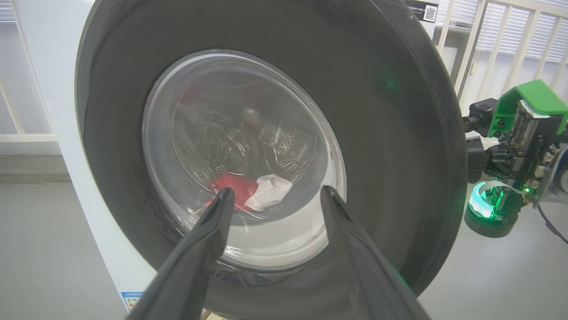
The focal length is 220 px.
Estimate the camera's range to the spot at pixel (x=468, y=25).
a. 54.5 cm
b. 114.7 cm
b
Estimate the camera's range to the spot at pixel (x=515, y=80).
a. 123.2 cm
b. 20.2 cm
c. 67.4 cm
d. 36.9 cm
a
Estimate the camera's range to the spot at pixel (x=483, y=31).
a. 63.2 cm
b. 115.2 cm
b
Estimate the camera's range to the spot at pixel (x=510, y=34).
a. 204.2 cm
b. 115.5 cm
b
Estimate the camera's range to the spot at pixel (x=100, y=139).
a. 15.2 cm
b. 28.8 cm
b
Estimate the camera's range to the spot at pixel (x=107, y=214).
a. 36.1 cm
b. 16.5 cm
a
